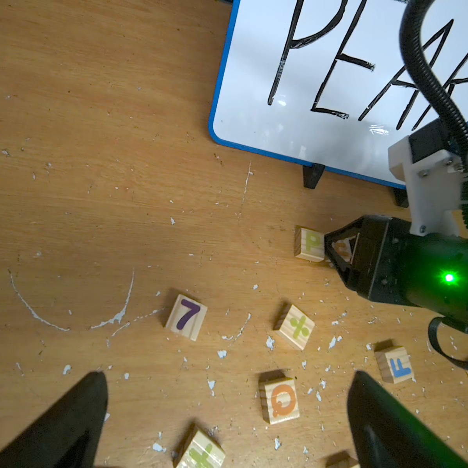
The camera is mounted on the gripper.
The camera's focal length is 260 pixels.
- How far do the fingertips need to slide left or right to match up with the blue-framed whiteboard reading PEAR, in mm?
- Right: 107 mm.
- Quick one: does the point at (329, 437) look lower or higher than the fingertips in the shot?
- Lower.
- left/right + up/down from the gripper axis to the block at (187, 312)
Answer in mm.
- Left: 26 mm; down: 76 mm.
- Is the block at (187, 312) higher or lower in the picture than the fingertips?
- Higher.
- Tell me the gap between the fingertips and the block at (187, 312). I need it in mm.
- About 142 mm.
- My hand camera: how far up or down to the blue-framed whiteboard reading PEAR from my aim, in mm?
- Up: 83 mm.
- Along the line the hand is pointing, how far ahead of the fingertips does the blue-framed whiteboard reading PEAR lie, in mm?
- About 249 mm.
